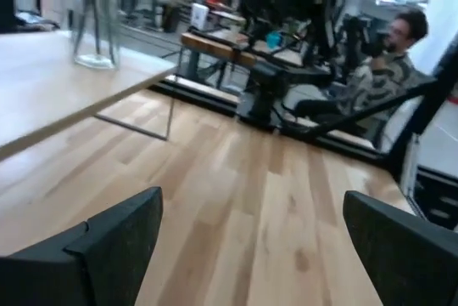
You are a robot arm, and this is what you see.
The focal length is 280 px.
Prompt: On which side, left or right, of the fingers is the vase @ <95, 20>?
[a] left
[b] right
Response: [a]

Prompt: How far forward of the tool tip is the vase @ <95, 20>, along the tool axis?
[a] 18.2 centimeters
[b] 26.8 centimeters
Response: [b]

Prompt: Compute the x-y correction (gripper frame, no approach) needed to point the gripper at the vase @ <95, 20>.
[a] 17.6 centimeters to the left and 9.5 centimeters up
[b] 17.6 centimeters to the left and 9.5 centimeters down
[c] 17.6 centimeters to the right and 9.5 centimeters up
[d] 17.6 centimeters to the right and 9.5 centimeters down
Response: [a]

